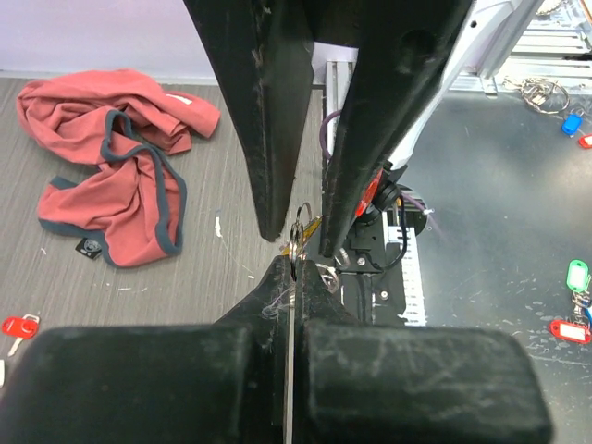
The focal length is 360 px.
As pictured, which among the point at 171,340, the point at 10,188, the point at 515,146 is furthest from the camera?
the point at 515,146

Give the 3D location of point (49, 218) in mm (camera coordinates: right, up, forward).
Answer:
(-345, 7, 501)

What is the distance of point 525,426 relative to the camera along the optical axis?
0.098ft

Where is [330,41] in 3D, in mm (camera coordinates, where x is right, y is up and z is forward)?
(13, 67, 132)

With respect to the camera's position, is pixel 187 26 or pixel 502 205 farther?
pixel 187 26

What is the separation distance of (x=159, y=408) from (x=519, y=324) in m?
0.549

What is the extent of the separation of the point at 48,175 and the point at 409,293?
1.870ft

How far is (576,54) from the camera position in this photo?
0.694 meters

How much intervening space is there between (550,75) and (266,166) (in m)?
0.784

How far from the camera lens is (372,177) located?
10.9cm

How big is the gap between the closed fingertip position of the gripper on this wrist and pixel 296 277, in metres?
0.031

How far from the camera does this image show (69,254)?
0.505 m

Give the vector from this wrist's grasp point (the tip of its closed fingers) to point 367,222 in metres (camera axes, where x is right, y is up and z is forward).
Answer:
(0.103, 0.018, 0.364)

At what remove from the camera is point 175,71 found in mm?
685

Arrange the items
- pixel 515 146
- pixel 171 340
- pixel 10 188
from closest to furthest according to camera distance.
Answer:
pixel 171 340 → pixel 10 188 → pixel 515 146

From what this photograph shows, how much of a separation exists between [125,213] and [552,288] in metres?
0.602

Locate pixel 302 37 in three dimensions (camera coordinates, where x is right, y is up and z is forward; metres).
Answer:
(0.002, 0.056, 0.109)

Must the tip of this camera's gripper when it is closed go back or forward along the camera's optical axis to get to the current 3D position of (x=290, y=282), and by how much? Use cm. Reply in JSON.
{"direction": "back", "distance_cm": 3.6}

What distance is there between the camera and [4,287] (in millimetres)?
483

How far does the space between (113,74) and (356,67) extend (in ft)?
1.968

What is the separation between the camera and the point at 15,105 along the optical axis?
0.620 meters

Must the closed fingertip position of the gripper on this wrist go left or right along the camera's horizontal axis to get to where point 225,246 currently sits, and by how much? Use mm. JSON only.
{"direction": "left", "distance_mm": 98}

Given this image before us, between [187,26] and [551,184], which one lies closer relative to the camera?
[551,184]

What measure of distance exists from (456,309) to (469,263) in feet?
0.236

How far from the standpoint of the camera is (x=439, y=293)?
489mm

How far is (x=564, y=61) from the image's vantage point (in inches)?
27.05

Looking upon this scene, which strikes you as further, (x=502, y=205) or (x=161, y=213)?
(x=502, y=205)
